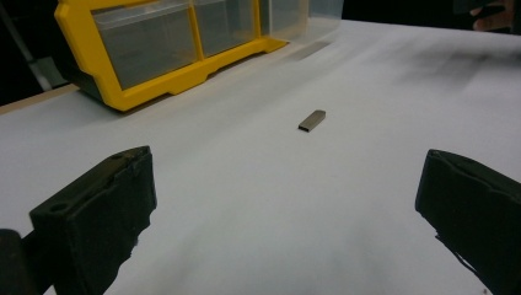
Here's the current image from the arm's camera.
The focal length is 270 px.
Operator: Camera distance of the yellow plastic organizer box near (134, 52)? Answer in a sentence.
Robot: The depth of the yellow plastic organizer box near (134, 52) is 11.6in.
